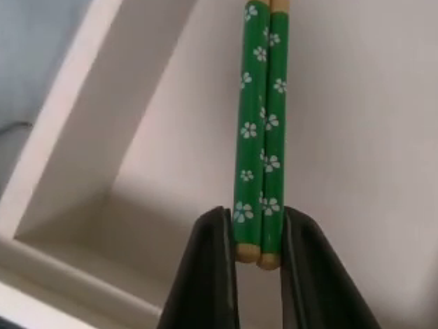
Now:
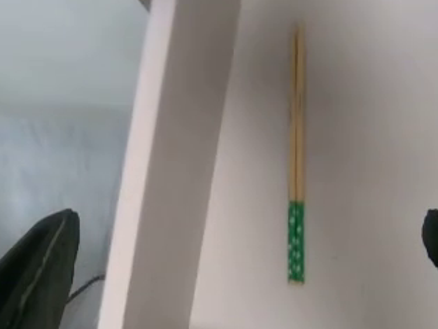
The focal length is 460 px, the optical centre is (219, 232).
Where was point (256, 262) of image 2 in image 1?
[201, 126]
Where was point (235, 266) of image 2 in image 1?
[180, 125]
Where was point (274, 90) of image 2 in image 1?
out of view
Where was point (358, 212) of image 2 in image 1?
[306, 106]
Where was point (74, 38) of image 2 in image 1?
out of view
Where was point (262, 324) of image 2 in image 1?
[191, 184]
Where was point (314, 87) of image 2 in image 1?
out of view
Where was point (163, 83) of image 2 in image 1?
out of view
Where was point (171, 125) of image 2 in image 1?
out of view
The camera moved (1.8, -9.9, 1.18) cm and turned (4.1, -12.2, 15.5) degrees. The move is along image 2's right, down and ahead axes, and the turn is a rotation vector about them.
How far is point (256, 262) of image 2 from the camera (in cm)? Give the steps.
Match in image 1: (201, 126)
Lens distortion: small
Without the rotation = (201, 126) rotated by (-4.1, 12.2, -15.5) degrees = (275, 155)
Parallax in y = 155 - 262 = -107 px
Pixels from centre = 155 - 232 = -77 px
Depth = (focal length * move down - pixels from centre * move ahead) / parallax = (460 * (-9.9) - (-77) * 1.18) / (-107) = (-4554 - (-90.86)) / (-107) = -4463.14 / (-107) = 41.7 cm
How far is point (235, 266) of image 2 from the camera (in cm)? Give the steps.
Match in image 1: (180, 125)
Lens distortion: small
Without the rotation = (180, 125) rotated by (-4.1, 12.2, -15.5) degrees = (255, 160)
Parallax in y = 160 - 266 = -106 px
Pixels from centre = 160 - 232 = -72 px
Depth = (focal length * move down - pixels from centre * move ahead) / parallax = (460 * (-9.9) - (-72) * 1.18) / (-106) = (-4554 - (-84.96)) / (-106) = -4469.04 / (-106) = 42.2 cm
